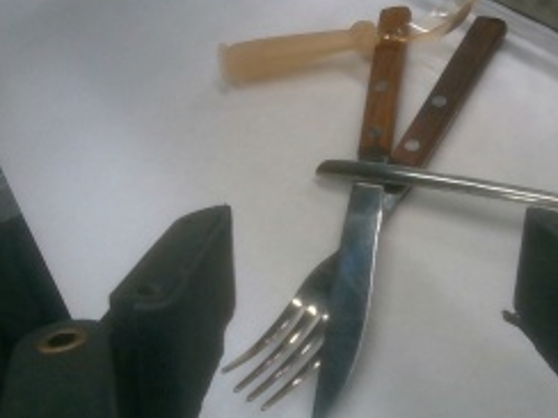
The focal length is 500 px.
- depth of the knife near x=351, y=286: 6.8 inches.
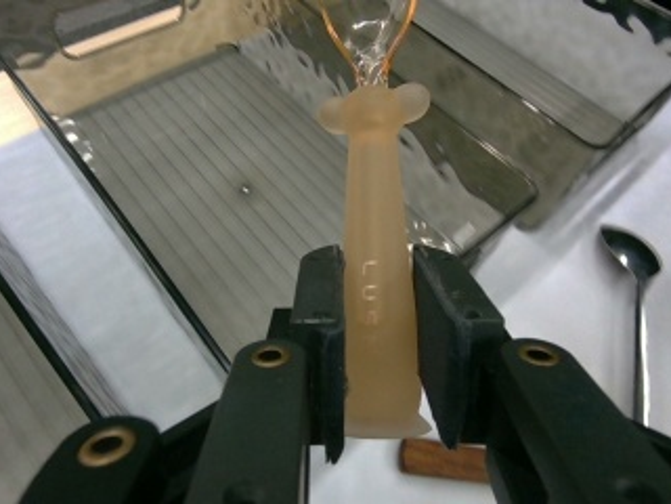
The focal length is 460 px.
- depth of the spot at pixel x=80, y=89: 11.8 inches.
